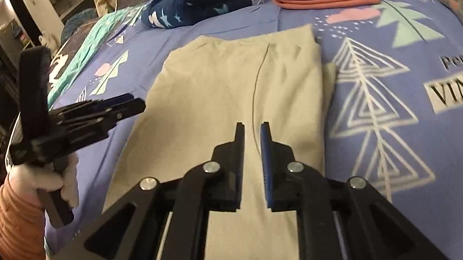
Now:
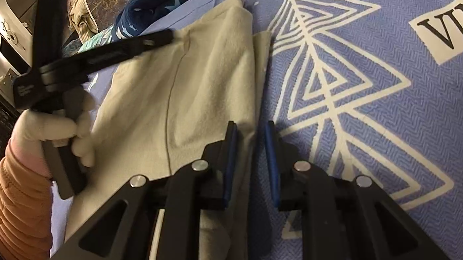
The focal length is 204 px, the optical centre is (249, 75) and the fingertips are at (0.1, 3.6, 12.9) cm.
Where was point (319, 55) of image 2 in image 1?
[369, 91]
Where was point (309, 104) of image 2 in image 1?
[362, 119]
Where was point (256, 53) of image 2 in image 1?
[325, 78]
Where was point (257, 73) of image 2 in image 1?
[325, 92]
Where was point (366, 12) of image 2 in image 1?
[400, 71]
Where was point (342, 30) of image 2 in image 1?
[384, 79]
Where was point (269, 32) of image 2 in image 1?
[334, 65]
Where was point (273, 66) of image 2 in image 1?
[338, 90]
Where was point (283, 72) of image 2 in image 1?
[345, 96]
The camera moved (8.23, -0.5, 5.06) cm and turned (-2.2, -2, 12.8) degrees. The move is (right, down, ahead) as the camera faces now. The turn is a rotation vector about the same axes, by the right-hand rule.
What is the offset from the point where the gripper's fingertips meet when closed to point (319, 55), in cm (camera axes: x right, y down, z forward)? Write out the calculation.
In image 1: (369, 91)
Lens distortion: too large to triangulate
Estimated depth ≈ 12.3 cm
Right of the camera ≈ 4.4 cm
Down from the camera ≈ -1.3 cm
Offset = (right, down, depth) − fingertips = (4.4, -1.3, 12.3) − (0.1, 3.6, 12.9) = (4.3, -4.9, -0.6) cm
If I closed now, would that point be between the fingertips? no
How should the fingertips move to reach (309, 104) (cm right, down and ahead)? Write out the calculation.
In image 1: (362, 119)
Lens distortion: too large to triangulate
Estimated depth ≈ 10.9 cm
Right of the camera = (x − centre x) × depth / focal length = (309 − 249) × 10.9 / 204 = 3.2 cm
Down from the camera = (y − centre y) × depth / focal length = (104 − 75) × 10.9 / 204 = 1.5 cm
Offset = (right, down, depth) − fingertips = (3.2, 1.5, 10.9) − (0.1, 3.6, 12.9) = (3.1, -2.1, -2.0) cm
If I closed now, would that point be between the fingertips? no
